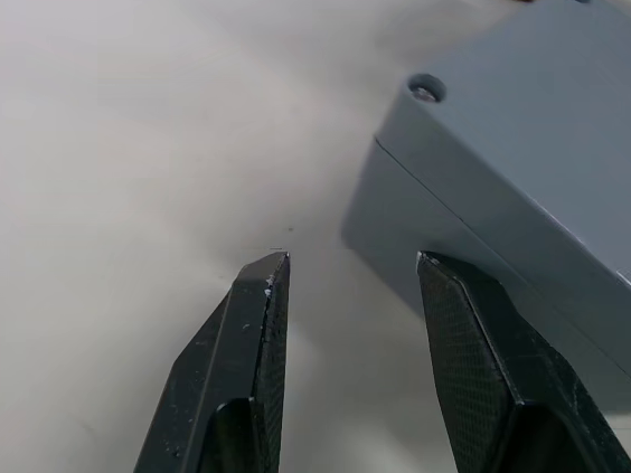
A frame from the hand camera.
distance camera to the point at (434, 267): 3.4 inches
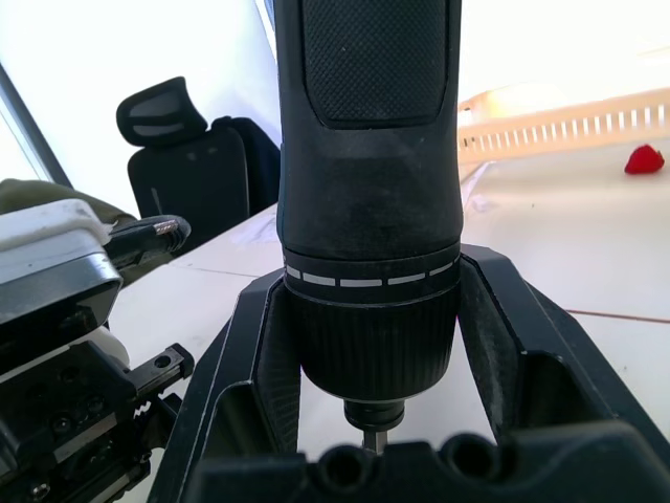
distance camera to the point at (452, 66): 2.8 inches
